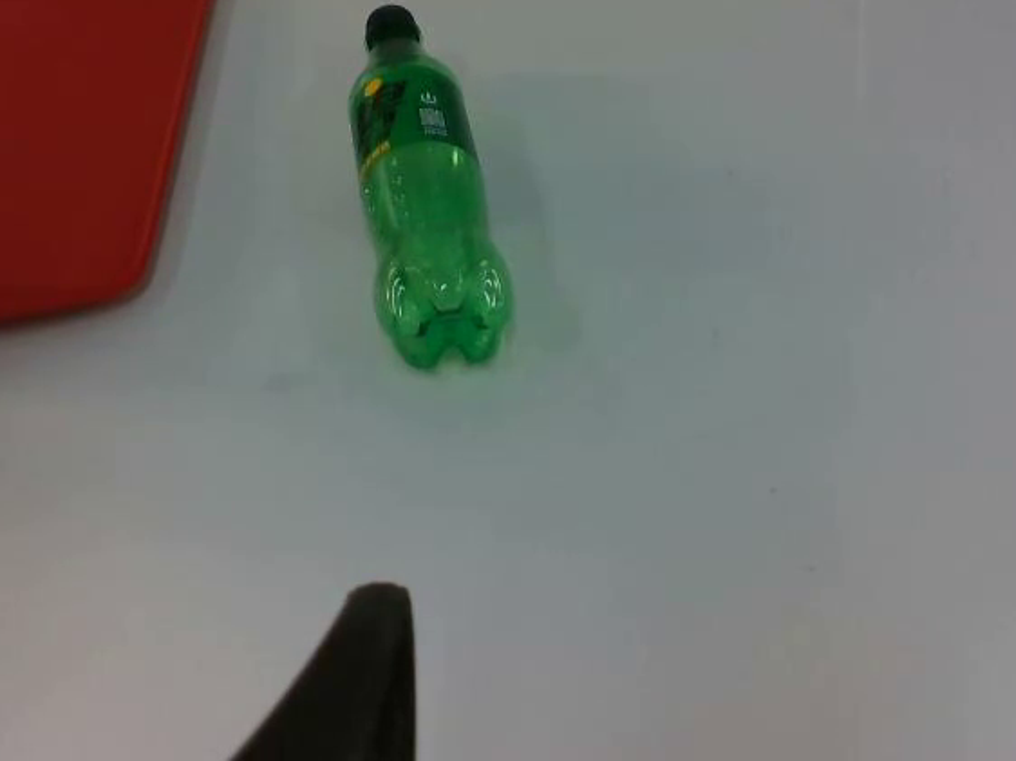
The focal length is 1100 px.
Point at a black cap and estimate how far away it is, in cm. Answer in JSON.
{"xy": [387, 20], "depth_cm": 60.8}
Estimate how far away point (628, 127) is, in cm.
61.1
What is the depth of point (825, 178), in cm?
57.6
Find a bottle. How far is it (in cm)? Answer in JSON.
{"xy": [440, 282], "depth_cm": 47.7}
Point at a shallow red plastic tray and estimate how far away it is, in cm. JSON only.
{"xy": [47, 15], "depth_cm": 69.7}
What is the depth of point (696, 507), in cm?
45.4
